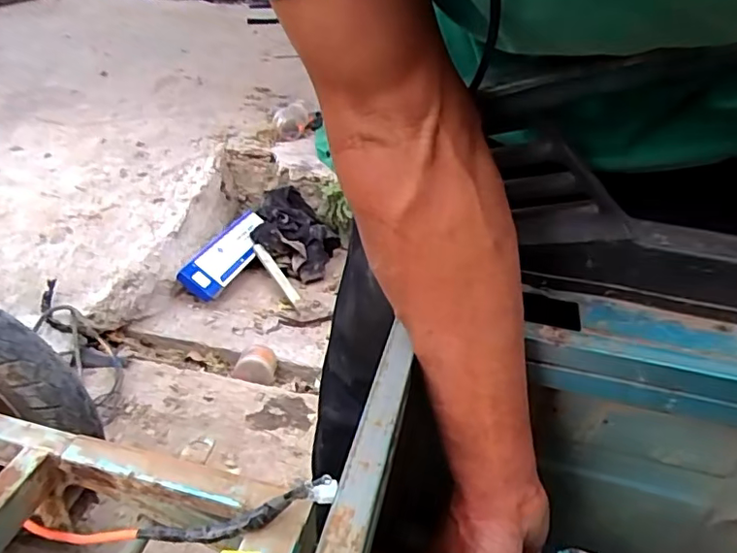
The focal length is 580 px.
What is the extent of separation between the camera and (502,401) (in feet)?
1.197

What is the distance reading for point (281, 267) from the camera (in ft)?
4.906

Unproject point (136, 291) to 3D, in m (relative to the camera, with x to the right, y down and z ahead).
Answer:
(-0.531, 0.034, 1.297)

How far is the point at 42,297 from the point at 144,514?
823 mm

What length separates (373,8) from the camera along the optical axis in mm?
278

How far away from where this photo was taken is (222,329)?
4.284 feet

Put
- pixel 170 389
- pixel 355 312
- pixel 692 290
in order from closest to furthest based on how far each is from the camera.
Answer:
pixel 692 290, pixel 355 312, pixel 170 389

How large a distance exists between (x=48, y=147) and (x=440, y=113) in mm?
1838

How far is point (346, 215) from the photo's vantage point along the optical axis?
162.3cm

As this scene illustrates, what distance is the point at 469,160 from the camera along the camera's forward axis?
337 millimetres

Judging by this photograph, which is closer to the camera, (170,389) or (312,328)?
(170,389)

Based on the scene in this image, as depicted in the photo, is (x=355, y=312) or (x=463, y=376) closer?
(x=463, y=376)

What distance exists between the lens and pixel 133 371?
1.176 meters

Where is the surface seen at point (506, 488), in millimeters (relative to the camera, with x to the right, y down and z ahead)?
(87, 134, 370)

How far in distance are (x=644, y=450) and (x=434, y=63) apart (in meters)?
0.335

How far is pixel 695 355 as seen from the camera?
39.9 centimetres

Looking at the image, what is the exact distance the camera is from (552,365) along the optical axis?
0.416 metres

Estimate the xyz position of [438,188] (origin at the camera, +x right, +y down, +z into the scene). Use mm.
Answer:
(40, -50, 332)

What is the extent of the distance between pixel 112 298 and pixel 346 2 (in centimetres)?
114.3

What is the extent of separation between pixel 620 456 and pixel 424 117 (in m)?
0.316

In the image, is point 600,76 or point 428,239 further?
point 600,76

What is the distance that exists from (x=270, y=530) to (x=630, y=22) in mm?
482

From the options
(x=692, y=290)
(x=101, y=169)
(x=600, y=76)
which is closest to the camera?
(x=600, y=76)
